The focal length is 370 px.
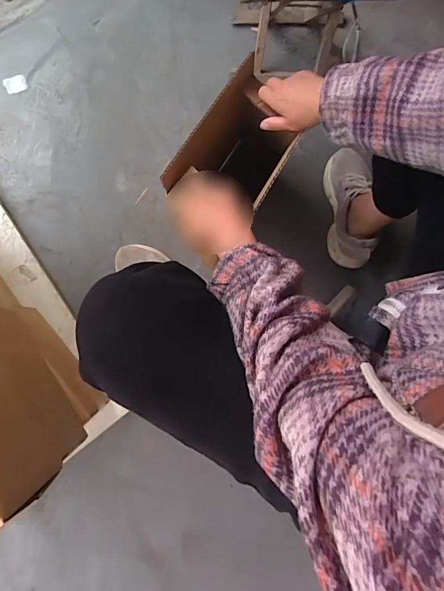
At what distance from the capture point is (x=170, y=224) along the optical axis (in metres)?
0.751

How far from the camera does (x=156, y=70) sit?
2.570 ft

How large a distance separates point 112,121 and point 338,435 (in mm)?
776

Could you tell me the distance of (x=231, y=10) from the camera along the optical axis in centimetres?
79.0

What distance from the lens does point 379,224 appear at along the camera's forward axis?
0.676 meters

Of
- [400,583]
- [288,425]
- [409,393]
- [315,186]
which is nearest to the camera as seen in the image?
[400,583]

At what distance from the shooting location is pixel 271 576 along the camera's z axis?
76.6 cm

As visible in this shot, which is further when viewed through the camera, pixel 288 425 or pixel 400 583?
pixel 288 425

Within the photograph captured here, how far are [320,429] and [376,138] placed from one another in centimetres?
33.9

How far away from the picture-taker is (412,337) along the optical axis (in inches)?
13.15

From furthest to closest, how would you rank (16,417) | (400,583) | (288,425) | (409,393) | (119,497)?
(119,497) → (16,417) → (288,425) → (409,393) → (400,583)

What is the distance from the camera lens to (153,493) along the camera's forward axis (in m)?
0.754

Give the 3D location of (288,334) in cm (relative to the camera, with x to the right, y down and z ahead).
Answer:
(5.3, 2.5, 32.3)

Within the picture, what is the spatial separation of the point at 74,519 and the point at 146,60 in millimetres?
937

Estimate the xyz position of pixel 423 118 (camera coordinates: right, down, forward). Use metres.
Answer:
(0.209, -0.189, 0.372)

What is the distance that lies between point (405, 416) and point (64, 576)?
0.745 metres

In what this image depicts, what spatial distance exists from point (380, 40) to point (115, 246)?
0.810 m

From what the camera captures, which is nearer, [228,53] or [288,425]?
[288,425]

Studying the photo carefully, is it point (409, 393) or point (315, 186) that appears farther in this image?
point (315, 186)

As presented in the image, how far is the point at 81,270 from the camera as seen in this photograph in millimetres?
777

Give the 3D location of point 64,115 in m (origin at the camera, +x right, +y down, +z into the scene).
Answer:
(-0.368, -0.425, 0.776)

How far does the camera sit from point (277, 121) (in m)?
0.521

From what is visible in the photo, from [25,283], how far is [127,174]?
1.021 ft
